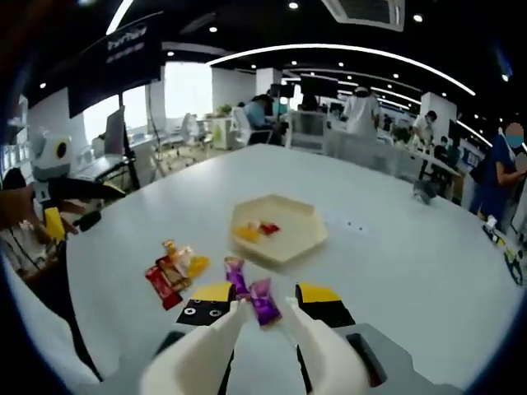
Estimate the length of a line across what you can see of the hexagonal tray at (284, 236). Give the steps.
Actual span ≈ 19.8 cm
Edge pixels: (231, 216), (321, 243)
Apparent span = √((321 - 231)² + (243 - 216)²) = 94 px
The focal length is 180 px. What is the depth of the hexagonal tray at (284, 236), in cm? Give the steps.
Depth = focal length · actual span / apparent span = 180 · 19.8 / 94 = 37.9 cm
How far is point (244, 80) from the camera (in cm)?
535.2
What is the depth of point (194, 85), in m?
4.052
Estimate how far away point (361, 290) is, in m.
0.248
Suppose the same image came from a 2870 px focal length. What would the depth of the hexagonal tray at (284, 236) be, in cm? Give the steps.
Depth = focal length · actual span / apparent span = 2870 · 19.8 / 94 = 604.5 cm
